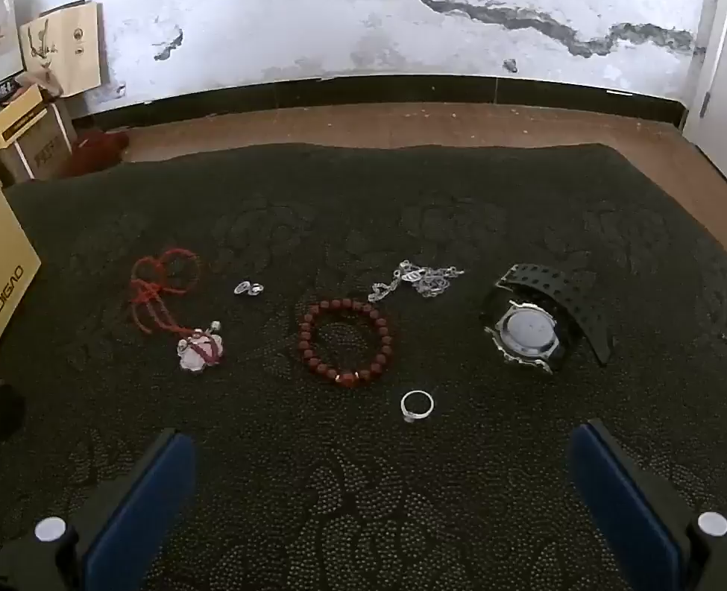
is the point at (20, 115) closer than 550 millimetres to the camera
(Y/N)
N
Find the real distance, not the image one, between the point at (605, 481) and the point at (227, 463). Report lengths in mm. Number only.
215
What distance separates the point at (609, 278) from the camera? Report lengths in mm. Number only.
325
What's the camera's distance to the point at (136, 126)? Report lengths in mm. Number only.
1587
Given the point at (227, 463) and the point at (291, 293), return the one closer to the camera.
point at (227, 463)
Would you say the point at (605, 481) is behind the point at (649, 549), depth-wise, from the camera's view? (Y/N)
Y
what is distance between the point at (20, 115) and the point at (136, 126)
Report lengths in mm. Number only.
568
